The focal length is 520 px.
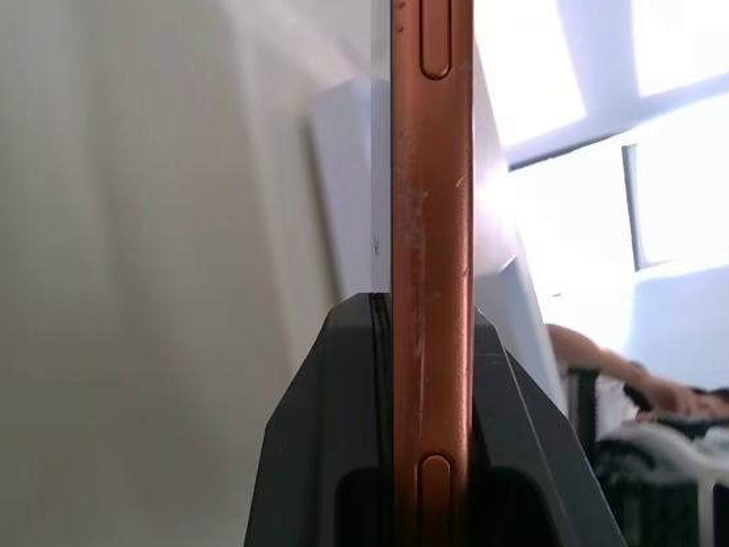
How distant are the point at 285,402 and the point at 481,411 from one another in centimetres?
2.5

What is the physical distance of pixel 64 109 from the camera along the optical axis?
0.359ft

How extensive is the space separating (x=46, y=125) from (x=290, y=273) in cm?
9.0

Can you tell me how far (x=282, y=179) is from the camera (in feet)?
0.62

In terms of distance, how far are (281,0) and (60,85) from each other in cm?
14.2

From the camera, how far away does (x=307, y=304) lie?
0.605 ft

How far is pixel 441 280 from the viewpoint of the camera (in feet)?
0.19

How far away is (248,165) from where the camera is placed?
0.17 metres

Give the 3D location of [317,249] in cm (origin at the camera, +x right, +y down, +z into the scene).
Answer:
(-1.8, -0.9, 20.0)

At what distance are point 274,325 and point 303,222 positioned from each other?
0.163 feet

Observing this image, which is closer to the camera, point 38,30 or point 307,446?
point 307,446

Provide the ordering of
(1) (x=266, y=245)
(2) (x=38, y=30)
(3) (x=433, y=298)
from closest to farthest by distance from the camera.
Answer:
(3) (x=433, y=298)
(2) (x=38, y=30)
(1) (x=266, y=245)

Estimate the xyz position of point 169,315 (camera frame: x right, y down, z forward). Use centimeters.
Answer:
(-4.5, 1.0, 11.9)

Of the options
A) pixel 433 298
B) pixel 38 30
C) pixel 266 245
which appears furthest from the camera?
pixel 266 245

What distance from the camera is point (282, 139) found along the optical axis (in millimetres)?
197

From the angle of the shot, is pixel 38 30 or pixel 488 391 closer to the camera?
pixel 488 391

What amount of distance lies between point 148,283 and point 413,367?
7.9 centimetres

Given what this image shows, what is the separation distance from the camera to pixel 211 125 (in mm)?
160

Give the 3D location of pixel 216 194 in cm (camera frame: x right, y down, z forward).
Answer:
(-4.4, -2.4, 15.3)

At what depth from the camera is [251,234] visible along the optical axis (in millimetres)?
163

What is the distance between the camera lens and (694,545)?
0.697 feet

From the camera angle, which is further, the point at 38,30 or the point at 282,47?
the point at 282,47
